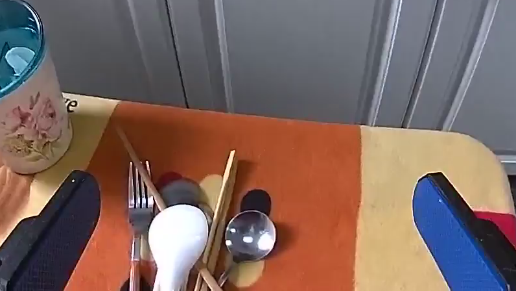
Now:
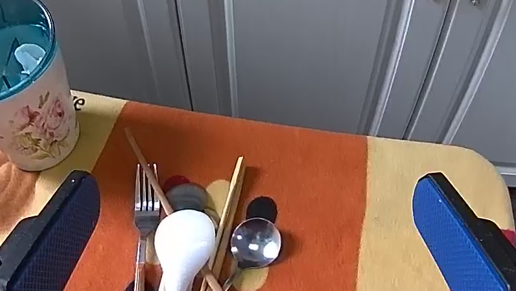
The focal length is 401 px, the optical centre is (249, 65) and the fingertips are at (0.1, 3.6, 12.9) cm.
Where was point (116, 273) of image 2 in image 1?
[111, 271]
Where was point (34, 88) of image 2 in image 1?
[24, 89]
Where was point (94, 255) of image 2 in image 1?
[89, 253]
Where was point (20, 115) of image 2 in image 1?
[11, 117]
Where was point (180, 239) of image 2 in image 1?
[174, 235]
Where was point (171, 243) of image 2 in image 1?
[164, 239]
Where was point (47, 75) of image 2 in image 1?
[37, 75]
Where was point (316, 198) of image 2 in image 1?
[311, 188]
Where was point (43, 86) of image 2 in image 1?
[33, 86]
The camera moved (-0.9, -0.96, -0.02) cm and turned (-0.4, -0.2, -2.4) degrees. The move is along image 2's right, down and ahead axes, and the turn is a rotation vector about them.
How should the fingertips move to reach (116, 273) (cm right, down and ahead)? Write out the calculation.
Same point in image 1: (111, 271)
Lens distortion: too large to triangulate
Estimated depth ~ 28.4 cm
Right of the camera ~ -10.9 cm
Down from the camera ~ 17.0 cm
Offset = (right, down, depth) - fingertips = (-10.9, 17.0, 28.4) - (0.1, 3.6, 12.9) = (-11.0, 13.4, 15.5) cm
Between the fingers? no
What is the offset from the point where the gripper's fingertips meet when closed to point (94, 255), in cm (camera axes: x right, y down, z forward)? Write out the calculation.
Same point in image 1: (89, 253)
Lens distortion: too large to triangulate
Estimated depth ~ 29.6 cm
Right of the camera ~ -13.3 cm
Down from the camera ~ 16.2 cm
Offset = (right, down, depth) - fingertips = (-13.3, 16.2, 29.6) - (0.1, 3.6, 12.9) = (-13.4, 12.6, 16.7) cm
Between the fingers? no
